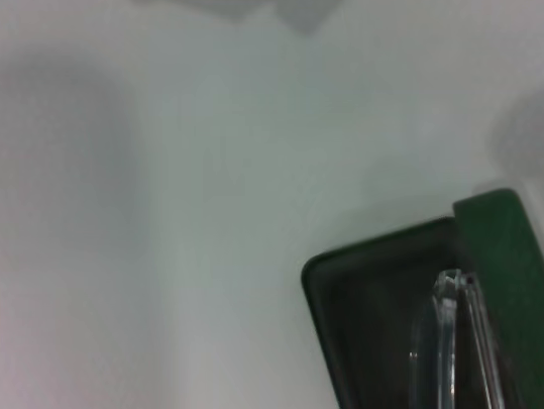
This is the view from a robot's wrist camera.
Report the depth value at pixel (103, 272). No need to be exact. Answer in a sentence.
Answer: Pixel (103, 272) lies at roughly 25 cm from the camera.
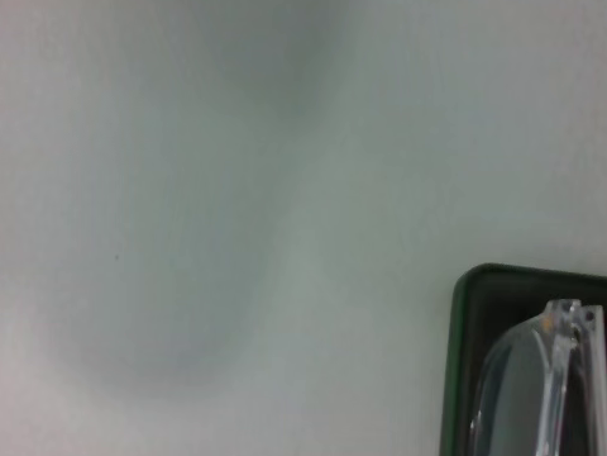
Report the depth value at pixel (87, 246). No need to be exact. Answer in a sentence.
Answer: Pixel (87, 246) lies at roughly 24 cm from the camera.
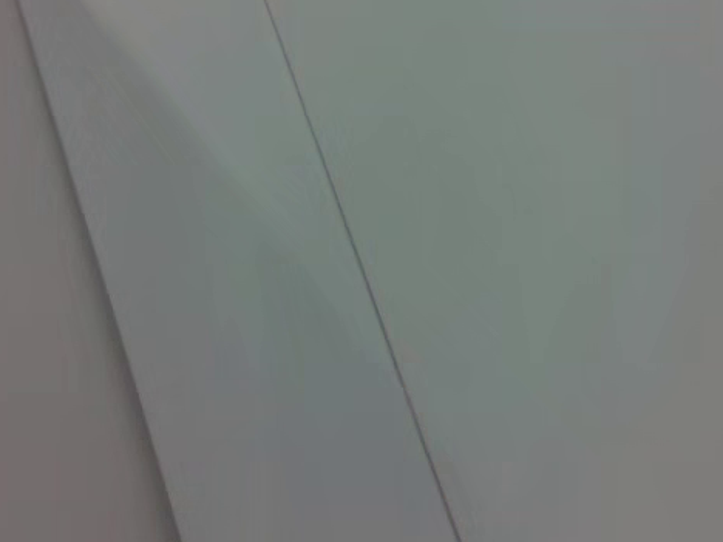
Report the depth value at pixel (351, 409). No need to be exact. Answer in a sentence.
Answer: Pixel (351, 409) lies at roughly 70 cm from the camera.
